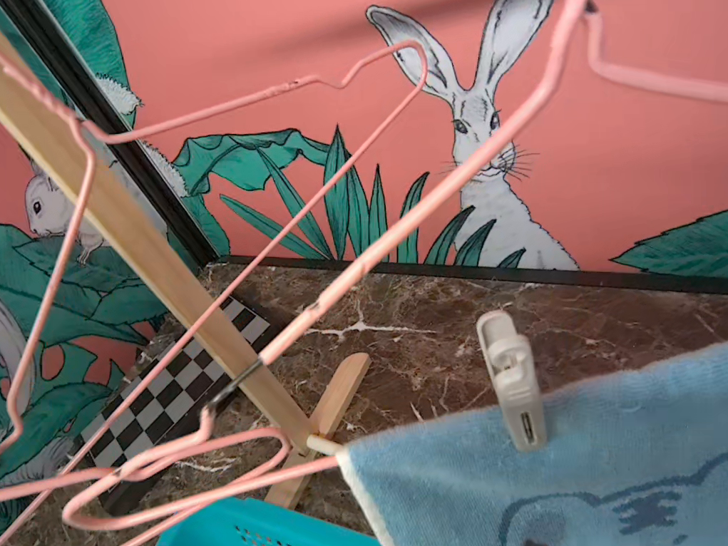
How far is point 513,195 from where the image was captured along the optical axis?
51.8 centimetres

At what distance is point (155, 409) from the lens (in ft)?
1.886

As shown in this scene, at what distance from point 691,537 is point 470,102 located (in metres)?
0.361

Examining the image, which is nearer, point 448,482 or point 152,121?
point 448,482

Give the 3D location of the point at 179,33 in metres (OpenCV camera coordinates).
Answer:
(-0.217, -0.260, 0.559)

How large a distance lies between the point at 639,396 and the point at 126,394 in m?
0.610

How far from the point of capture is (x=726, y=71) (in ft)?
1.218

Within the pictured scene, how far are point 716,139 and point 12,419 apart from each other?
829 millimetres

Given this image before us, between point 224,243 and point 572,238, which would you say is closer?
point 572,238

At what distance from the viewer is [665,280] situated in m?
0.486

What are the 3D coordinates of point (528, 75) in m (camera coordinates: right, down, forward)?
(0.143, -0.160, 0.433)

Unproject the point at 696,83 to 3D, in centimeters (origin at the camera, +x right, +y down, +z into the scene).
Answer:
(25.3, -13.4, 38.3)

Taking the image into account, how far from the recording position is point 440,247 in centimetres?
60.8

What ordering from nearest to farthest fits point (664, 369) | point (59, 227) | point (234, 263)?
point (664, 369) < point (59, 227) < point (234, 263)

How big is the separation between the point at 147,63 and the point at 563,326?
1.893ft

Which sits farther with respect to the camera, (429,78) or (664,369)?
(429,78)

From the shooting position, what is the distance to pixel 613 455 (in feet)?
0.651

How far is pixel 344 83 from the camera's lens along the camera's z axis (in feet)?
1.651

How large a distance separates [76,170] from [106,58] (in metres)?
0.455

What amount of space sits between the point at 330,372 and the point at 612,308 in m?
0.298

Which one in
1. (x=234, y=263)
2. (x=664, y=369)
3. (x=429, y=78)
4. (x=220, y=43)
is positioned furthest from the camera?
(x=234, y=263)

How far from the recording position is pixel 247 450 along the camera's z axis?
517 mm

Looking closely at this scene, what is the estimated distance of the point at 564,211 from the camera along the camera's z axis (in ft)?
1.654
